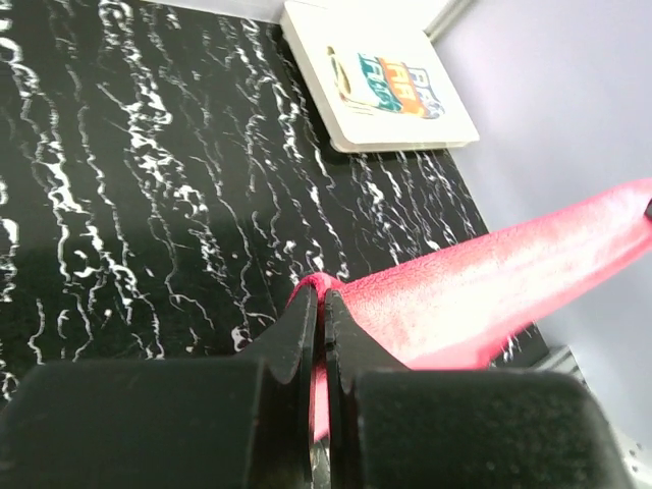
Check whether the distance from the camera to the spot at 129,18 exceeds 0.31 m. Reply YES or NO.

YES

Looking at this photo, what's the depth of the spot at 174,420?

Depth: 0.031 m.

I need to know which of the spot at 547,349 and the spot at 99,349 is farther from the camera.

It's the spot at 547,349.

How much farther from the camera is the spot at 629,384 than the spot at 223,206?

Looks like 0.217 m.

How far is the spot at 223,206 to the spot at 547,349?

About 0.681 m.

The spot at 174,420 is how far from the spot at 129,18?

roughly 0.674 m

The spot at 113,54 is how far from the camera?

Looks like 0.517 m.

